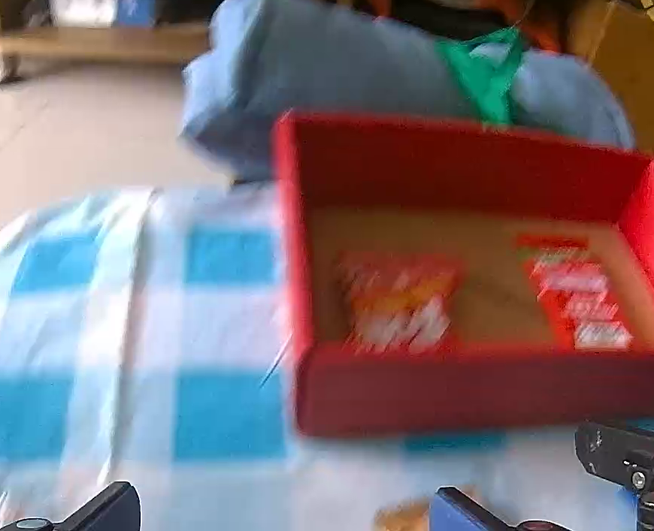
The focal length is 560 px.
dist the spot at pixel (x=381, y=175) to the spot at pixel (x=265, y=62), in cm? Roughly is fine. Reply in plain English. Taking depth into account, the spot at pixel (x=381, y=175) and the spot at pixel (x=265, y=62) are 10 centimetres apart.
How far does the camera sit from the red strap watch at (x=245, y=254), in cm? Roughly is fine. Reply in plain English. I can't see the red strap watch here.
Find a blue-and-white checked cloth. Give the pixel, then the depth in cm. (x=80, y=341), 28 centimetres
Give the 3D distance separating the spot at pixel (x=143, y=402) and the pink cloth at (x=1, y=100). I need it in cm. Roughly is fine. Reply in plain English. I don't see any pink cloth in this image.
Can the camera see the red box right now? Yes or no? Yes
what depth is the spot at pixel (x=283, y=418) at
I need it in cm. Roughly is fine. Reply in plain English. Relative to the camera, the spot at pixel (x=283, y=418) sits at a depth of 26 centimetres.
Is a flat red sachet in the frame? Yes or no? Yes
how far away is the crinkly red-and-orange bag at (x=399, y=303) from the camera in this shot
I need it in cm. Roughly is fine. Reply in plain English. The crinkly red-and-orange bag at (x=399, y=303) lies at roughly 29 centimetres from the camera.
